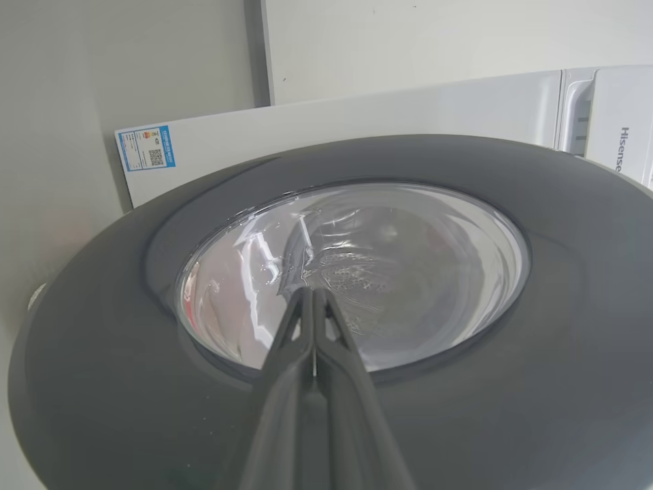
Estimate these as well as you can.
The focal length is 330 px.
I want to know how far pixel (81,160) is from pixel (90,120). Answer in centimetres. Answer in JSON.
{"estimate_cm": 7.3}
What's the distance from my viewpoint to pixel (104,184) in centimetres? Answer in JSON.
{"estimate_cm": 53.6}
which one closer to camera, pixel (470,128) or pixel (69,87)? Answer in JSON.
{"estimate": "pixel (470,128)"}
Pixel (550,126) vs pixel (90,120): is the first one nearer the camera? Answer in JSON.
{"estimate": true}
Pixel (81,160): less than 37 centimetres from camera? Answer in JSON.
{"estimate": false}
